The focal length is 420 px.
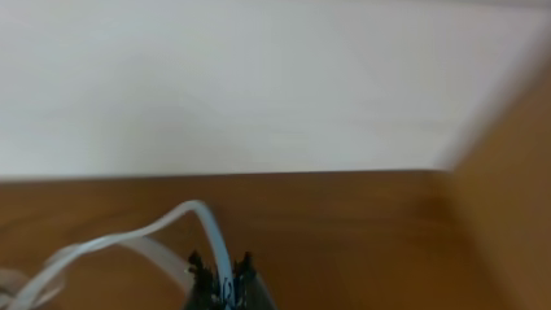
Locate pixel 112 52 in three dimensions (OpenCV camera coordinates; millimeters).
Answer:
(-206, -129, 508)

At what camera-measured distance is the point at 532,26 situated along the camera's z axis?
662 millimetres

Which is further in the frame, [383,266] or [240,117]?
[383,266]

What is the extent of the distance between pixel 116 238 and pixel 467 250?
587 millimetres

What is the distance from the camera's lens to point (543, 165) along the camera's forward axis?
0.705 m

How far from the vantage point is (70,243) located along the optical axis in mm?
593

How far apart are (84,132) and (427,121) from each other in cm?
57.2

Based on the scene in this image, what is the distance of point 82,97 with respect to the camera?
0.548m

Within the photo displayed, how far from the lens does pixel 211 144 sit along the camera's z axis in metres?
0.682

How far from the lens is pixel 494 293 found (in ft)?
2.352

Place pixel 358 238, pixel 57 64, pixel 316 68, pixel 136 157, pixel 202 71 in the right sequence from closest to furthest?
pixel 57 64, pixel 202 71, pixel 316 68, pixel 136 157, pixel 358 238

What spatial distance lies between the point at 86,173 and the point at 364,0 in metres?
0.492

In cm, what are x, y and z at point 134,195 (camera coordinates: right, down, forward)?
(-23.4, 6.6, 67.3)

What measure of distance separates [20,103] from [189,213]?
0.989 ft

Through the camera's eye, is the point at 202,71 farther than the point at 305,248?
No

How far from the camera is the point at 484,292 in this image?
0.714m

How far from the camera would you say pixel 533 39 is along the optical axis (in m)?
0.682

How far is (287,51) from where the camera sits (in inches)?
22.88

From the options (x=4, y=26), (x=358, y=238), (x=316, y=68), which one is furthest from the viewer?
(x=358, y=238)

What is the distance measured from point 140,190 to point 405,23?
0.473m

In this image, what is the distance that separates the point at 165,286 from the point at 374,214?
1.258 feet

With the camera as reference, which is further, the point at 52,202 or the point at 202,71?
the point at 52,202

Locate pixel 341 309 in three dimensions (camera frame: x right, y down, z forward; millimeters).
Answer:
(95, 227, 634)
